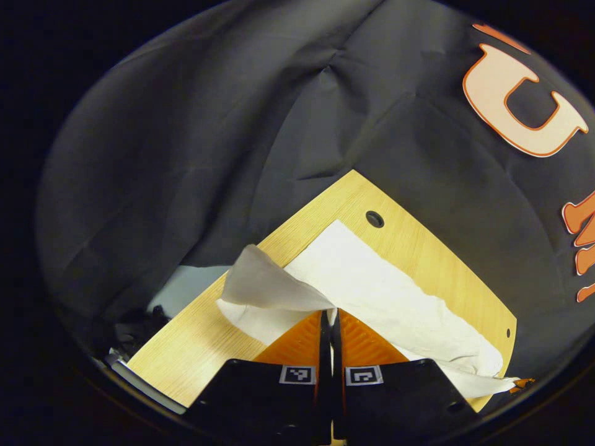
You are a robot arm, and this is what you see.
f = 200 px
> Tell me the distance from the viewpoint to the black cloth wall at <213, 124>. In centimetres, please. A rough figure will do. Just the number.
33
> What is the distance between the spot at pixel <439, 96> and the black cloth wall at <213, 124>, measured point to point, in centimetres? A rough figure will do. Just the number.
46
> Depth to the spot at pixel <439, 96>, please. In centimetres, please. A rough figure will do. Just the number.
24
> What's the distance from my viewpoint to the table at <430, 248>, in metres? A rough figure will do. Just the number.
0.46
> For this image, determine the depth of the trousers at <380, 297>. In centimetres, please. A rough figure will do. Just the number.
31
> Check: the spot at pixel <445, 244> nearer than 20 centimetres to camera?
Nope
